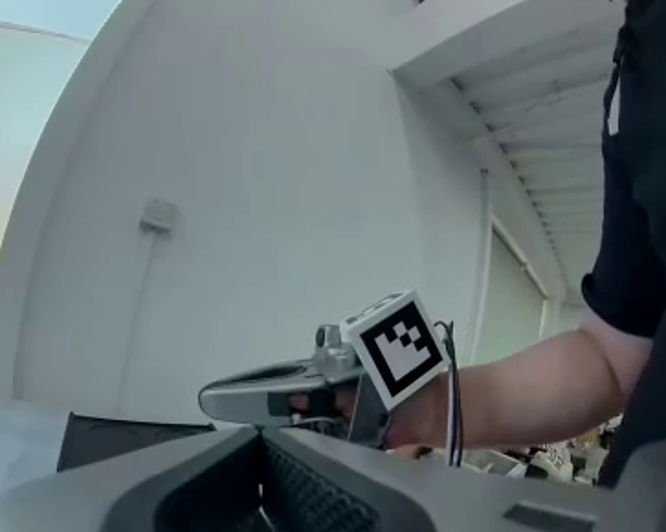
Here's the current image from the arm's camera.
Measure the straight-line distance from the surface at <39, 232> to the box at <122, 437>. I need it in inches. Answer: 21.7 inches
The box at <122, 437> — depth? I need it in inches. Answer: 11.0 inches
If I'm looking through this camera, how far away is the surface at <459, 263>? I need it in inches. Answer: 69.7 inches
Under 4 inches from the camera, the surface at <329, 415>? Reply YES or NO. Answer: NO
Under 7 inches from the camera, the surface at <39, 232>? Reply YES or NO. Answer: NO
Along the viewing direction, how far away is the surface at <316, 228>? I need it in inches. Answer: 39.6 inches
